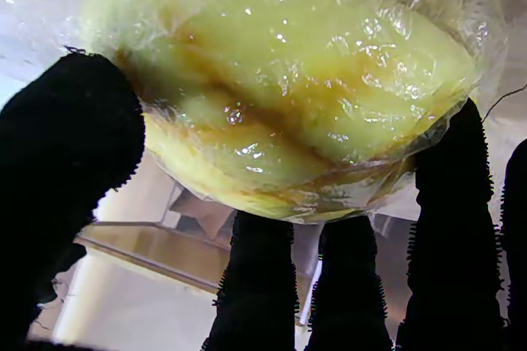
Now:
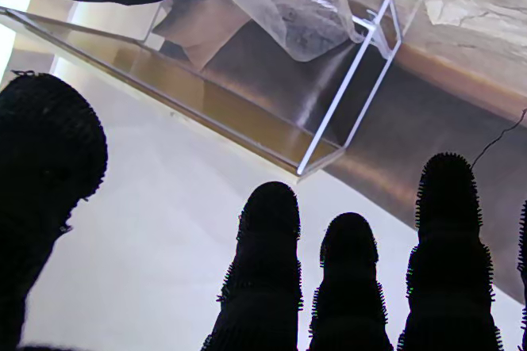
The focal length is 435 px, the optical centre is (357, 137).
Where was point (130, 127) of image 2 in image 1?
[147, 304]
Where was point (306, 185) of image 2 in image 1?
hidden
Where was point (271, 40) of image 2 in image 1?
hidden
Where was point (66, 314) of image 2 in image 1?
out of view
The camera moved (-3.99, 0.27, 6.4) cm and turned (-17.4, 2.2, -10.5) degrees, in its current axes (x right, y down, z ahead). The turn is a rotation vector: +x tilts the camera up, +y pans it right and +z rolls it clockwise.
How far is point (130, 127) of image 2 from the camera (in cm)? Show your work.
In image 1: (147, 304)
Lens distortion: small
With the camera's turn undone = (147, 304) rotated by (17.4, -2.2, 10.5) degrees = (124, 127)
Parallax in x = 124 − 130 = -6 px, too small to triangulate
Estimated depth ≈ 84.2 cm
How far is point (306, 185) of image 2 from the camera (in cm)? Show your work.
In image 1: hidden, so can't triangulate
Estimated depth ≈ 63.9 cm
